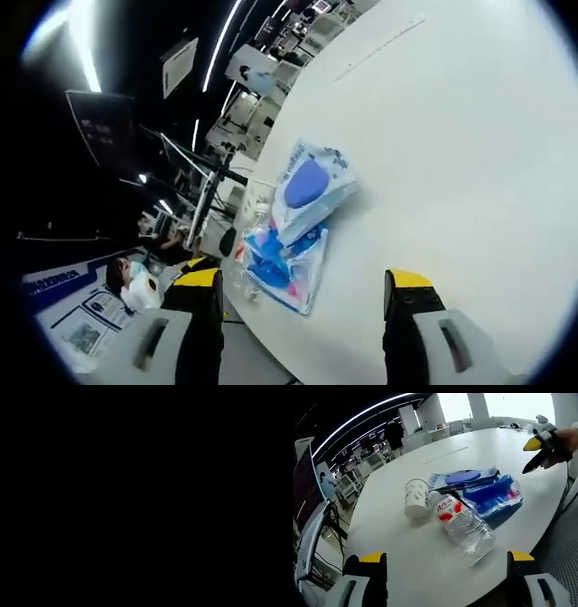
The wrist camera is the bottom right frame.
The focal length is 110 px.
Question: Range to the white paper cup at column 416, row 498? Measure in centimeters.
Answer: 23.6 centimeters

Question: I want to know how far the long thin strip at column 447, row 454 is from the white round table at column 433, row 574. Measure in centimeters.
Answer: 58.6 centimeters

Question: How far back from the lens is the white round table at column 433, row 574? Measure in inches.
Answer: 6.3 inches

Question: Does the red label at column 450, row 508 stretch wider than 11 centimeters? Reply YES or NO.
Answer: NO

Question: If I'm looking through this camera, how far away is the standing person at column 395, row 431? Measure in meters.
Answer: 1.992 meters

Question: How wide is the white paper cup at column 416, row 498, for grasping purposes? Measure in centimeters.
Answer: 5.2 centimeters

